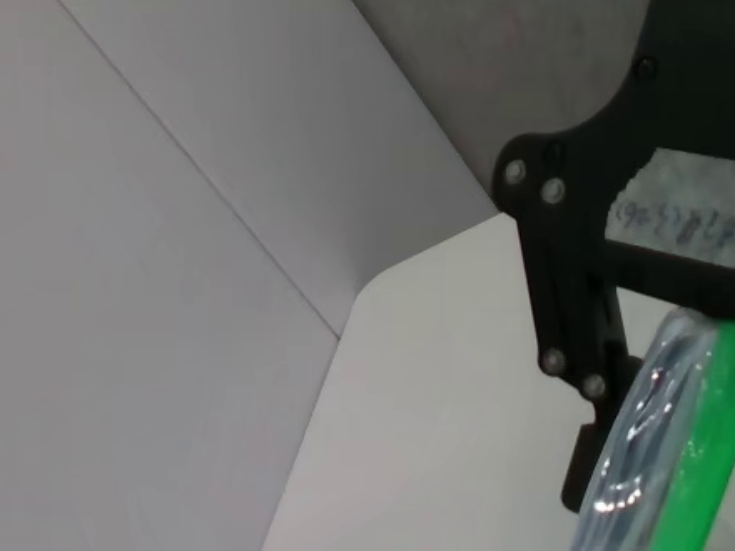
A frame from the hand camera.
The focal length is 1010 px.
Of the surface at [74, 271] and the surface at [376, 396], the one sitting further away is the surface at [376, 396].
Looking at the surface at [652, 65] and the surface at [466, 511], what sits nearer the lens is the surface at [652, 65].
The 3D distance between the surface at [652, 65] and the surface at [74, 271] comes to 42 cm.
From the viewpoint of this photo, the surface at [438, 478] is 50 cm away.
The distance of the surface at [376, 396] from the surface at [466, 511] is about 16 cm.
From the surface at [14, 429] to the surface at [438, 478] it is 20 cm.
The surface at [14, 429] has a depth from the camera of 47 cm.
